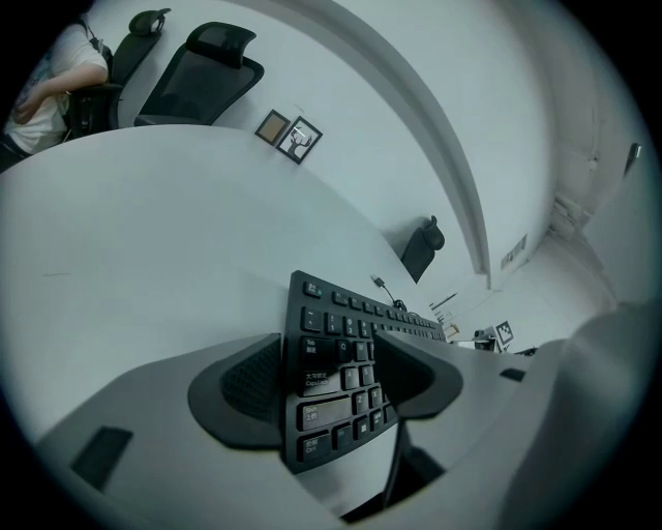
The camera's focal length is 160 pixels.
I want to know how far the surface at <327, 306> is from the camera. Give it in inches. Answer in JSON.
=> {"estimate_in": 4.6}
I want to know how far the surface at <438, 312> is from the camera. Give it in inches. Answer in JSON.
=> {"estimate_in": 74.5}
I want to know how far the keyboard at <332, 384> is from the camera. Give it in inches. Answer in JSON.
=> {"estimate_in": 3.7}
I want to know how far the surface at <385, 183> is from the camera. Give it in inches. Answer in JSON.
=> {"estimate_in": 32.5}
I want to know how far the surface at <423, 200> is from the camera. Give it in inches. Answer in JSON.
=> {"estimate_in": 35.6}
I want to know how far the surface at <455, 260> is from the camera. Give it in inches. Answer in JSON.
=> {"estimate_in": 51.2}
